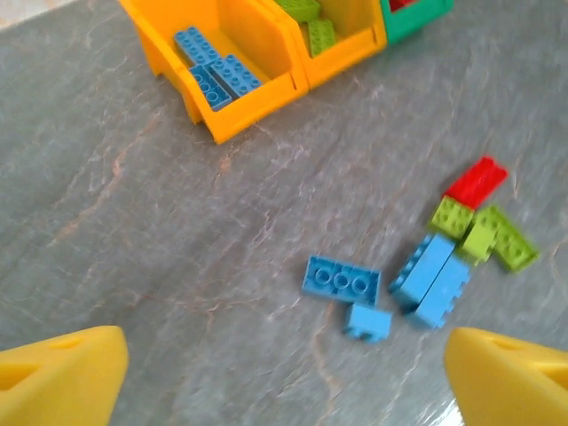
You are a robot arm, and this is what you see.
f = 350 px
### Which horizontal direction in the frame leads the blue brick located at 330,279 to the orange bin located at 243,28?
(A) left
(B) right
(A)

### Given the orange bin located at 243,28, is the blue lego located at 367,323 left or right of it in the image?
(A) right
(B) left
(A)

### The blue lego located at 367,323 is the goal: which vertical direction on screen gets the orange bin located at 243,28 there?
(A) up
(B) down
(B)

